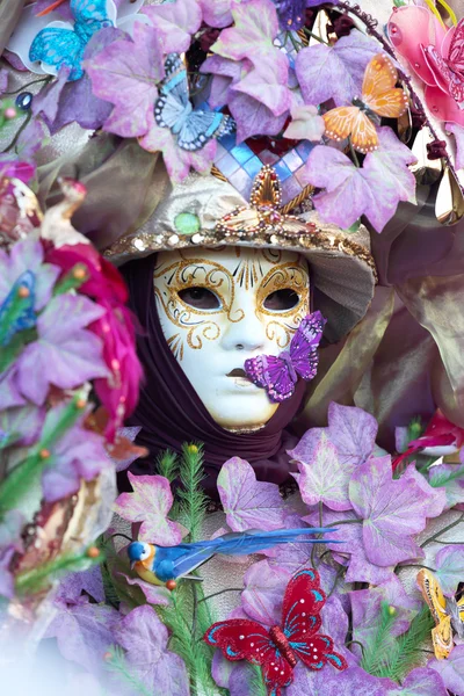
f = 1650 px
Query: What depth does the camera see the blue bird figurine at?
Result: It's roughly 1.70 m from the lens.
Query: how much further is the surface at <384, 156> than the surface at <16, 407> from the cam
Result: About 0.34 m.
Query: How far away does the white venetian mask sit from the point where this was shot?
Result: The white venetian mask sits about 1.75 m away.
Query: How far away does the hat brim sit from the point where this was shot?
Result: Somewhere near 1.81 m.
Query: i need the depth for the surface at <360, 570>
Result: Roughly 1.79 m.
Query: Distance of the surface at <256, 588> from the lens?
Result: That's 1.73 m.
